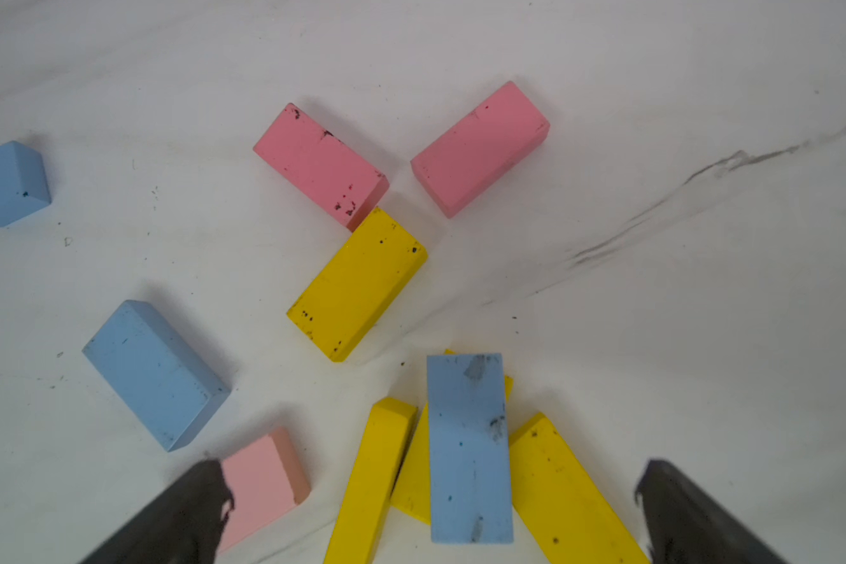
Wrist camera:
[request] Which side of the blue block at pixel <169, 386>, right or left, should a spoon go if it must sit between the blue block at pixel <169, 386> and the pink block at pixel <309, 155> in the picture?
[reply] right
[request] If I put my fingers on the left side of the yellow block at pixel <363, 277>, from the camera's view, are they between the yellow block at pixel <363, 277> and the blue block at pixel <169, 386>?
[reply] yes
